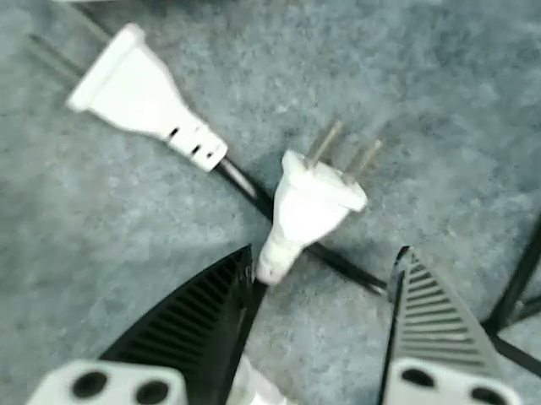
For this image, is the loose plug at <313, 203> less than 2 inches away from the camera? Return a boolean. false
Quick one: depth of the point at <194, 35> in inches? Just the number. 3.8
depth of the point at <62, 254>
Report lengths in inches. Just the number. 4.8
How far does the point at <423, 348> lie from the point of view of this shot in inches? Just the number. 3.2
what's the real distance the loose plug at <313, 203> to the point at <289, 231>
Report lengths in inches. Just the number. 0.4
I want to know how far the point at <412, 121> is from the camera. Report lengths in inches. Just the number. 4.2
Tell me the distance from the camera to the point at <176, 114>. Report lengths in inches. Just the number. 3.9
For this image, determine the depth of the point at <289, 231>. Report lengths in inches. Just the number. 4.1
